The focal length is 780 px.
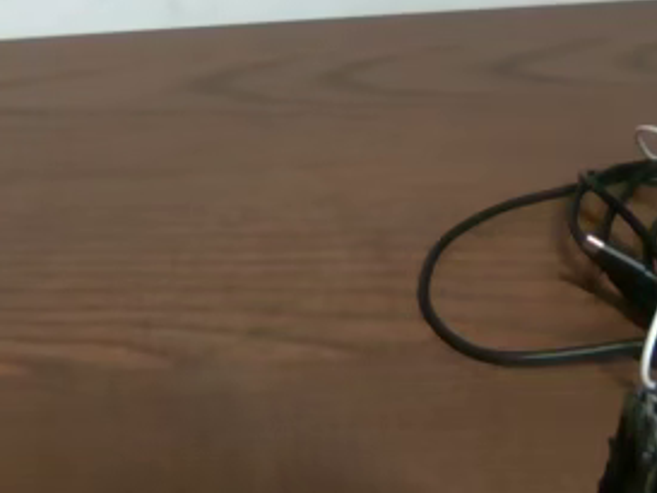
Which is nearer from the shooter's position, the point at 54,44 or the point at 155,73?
the point at 155,73

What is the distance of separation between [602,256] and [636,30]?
0.29 meters

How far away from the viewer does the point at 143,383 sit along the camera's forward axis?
318mm

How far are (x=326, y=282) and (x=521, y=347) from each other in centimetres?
8.9

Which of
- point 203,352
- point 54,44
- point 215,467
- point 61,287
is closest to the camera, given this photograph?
point 215,467

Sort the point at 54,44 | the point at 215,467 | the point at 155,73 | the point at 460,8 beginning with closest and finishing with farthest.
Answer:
the point at 215,467 < the point at 155,73 < the point at 54,44 < the point at 460,8

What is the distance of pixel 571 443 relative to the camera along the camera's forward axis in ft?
0.98

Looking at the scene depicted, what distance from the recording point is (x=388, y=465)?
0.949 ft

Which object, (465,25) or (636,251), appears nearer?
(636,251)

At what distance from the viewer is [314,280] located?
0.37m

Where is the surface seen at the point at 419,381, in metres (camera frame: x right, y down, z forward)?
(0.035, 0.052, 0.319)

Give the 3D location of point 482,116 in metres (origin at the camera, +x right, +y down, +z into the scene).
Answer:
(0.092, -0.079, 0.478)

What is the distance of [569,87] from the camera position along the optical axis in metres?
0.51

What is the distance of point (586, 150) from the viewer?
448mm

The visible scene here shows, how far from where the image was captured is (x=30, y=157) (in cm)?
45.1

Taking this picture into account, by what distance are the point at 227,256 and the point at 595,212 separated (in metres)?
0.18

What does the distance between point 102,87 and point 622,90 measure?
13.36 inches

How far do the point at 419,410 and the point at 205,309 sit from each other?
0.10m

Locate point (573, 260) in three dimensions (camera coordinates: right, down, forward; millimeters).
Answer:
(112, 6, 376)

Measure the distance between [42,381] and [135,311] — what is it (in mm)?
52

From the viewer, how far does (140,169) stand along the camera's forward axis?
0.44 meters

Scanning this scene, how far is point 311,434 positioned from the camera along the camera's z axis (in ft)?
0.98

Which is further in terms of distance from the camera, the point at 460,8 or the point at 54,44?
the point at 460,8
